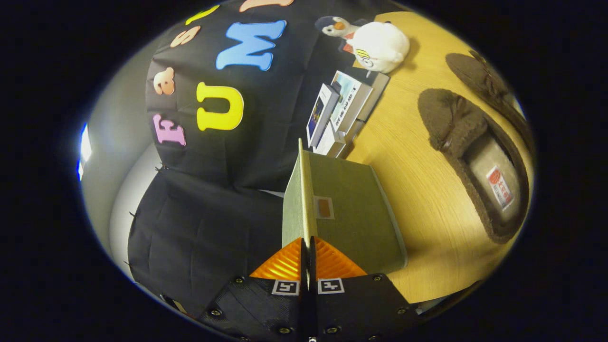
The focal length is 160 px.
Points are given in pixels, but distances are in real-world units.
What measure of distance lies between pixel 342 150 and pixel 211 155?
90.3 centimetres

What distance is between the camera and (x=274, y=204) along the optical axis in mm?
1047

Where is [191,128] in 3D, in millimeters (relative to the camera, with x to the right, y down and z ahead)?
(-758, -361, 752)

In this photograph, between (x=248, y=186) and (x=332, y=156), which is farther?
(x=248, y=186)

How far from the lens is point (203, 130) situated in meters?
0.773

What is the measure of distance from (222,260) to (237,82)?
1060mm

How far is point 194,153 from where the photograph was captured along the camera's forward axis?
89.1 cm

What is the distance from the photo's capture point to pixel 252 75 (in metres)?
0.567

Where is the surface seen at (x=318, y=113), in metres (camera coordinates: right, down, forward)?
(0.032, -0.257, 0.510)

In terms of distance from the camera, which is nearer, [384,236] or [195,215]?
[384,236]

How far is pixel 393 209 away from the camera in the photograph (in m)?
0.251

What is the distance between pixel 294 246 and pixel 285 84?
0.770 m

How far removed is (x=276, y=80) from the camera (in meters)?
0.599

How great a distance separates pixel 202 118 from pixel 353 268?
1.034m

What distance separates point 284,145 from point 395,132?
2.318ft

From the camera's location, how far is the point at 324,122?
47.9 cm

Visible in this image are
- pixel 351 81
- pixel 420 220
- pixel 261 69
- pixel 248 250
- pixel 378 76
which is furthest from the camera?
pixel 248 250

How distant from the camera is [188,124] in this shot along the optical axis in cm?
72.9

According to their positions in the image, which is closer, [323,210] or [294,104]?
[323,210]

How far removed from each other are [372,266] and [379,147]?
0.923ft

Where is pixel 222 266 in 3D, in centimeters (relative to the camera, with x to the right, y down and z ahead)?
(-45.4, 53.8, 59.1)

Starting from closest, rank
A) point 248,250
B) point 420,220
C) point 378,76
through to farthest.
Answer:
1. point 420,220
2. point 378,76
3. point 248,250

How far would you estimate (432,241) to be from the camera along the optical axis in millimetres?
147
